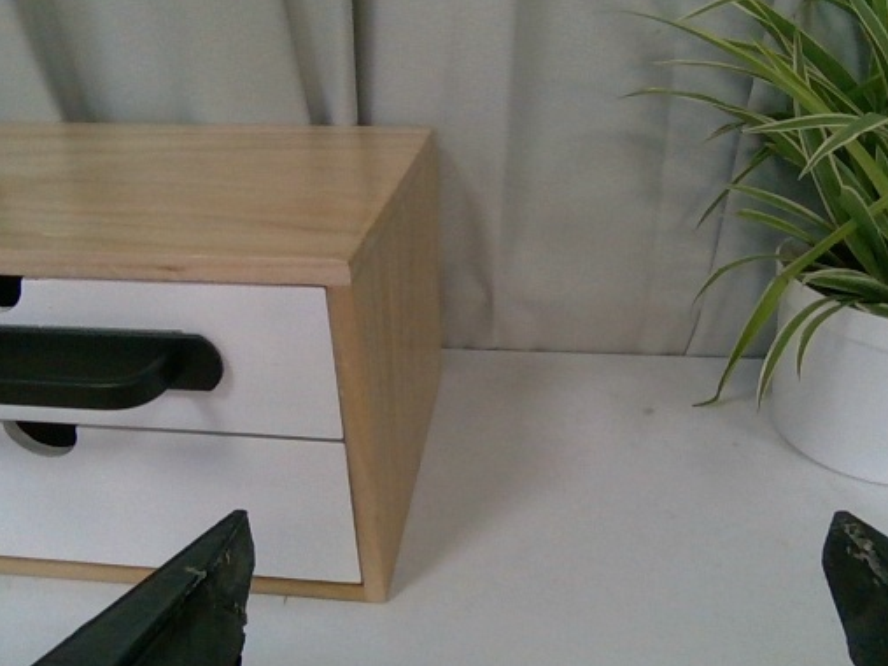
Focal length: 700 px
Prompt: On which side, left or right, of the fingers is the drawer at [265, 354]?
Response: left

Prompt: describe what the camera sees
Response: A wooden cabinet with white drawers and a black handle stands on a white surface near a leafy green plant in a white pot, with a pale curtain behind and dark gripper fingers at the bottom edges.

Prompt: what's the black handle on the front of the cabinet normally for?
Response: Pulling a drawer open

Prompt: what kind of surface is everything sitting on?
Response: Everything is on a plain white, flat surface.

